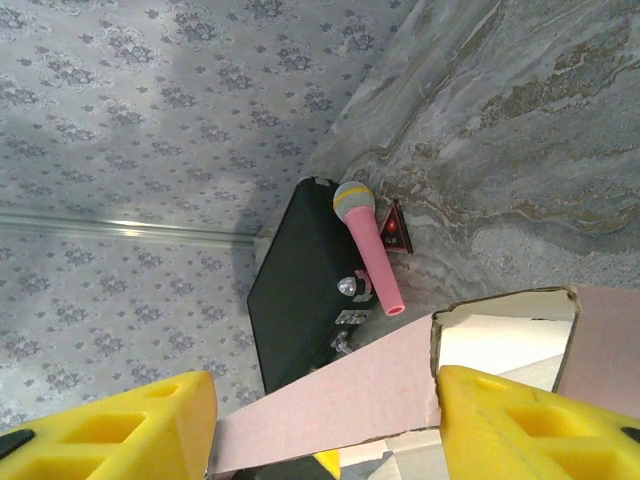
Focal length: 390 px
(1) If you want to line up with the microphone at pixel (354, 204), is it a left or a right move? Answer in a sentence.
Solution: To line up with the microphone at pixel (354, 204), the gripper must shift right.
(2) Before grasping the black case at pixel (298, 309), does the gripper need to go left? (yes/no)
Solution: yes
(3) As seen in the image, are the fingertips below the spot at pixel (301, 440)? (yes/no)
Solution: No.
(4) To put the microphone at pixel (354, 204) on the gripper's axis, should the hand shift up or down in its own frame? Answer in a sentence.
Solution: For pointing at the microphone at pixel (354, 204), the required vertical shift in the gripper frame is down.
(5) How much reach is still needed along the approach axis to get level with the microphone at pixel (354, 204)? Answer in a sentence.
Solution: The axial distance from the jaws to the microphone at pixel (354, 204) is 37.3 cm.
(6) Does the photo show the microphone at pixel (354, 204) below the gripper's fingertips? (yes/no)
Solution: No.
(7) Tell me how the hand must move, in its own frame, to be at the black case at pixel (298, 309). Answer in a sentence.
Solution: Measured from the fingertips in the gripper's own frame, the black case at pixel (298, 309) lies 3.0 cm left, 23.4 cm down and 36.3 cm forward.
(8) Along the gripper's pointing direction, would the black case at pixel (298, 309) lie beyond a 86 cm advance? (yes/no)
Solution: no
